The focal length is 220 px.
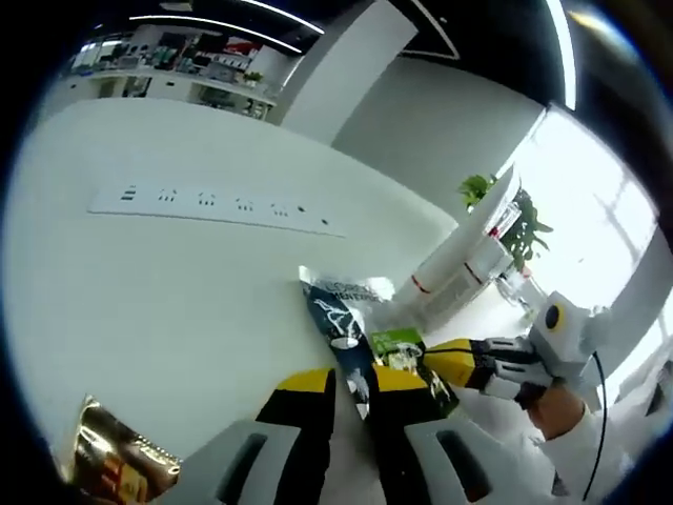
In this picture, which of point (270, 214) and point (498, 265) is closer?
point (498, 265)

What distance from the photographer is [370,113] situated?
104.69 inches

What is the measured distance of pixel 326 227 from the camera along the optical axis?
0.27 metres

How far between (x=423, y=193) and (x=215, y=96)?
2.91 meters

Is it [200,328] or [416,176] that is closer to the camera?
[200,328]

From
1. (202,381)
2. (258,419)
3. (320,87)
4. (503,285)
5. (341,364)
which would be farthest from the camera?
(320,87)

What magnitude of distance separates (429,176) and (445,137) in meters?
0.52

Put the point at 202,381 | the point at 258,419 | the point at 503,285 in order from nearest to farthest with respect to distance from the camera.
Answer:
the point at 258,419, the point at 202,381, the point at 503,285

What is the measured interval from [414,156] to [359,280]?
2564mm

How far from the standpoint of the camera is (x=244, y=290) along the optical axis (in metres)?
0.14

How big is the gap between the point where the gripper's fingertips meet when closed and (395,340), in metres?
0.07

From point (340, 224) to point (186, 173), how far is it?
20.8 centimetres

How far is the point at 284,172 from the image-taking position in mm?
331

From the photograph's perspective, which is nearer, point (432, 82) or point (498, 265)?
point (498, 265)

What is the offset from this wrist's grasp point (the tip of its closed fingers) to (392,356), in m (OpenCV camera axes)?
(0.039, 0.020, 0.039)

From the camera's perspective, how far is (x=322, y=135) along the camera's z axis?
2.27 meters

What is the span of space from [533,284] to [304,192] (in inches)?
87.48

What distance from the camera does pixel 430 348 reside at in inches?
7.05

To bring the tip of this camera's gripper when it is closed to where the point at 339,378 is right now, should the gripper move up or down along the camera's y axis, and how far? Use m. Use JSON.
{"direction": "down", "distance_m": 0.021}

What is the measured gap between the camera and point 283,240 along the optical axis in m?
0.20

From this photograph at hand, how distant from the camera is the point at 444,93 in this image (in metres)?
1.92

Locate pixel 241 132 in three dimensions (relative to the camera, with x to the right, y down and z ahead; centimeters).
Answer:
(-22.9, -29.1, 38.3)

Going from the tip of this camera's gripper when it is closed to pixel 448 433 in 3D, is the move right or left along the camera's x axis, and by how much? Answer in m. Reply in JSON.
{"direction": "right", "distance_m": 0.033}

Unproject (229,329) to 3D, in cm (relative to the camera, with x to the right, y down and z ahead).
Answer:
(-6.7, 3.7, 11.3)

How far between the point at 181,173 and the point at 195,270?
0.14 meters

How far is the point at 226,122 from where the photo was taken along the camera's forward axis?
39.2cm

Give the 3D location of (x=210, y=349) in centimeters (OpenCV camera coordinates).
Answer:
(-7.2, 4.5, 9.7)
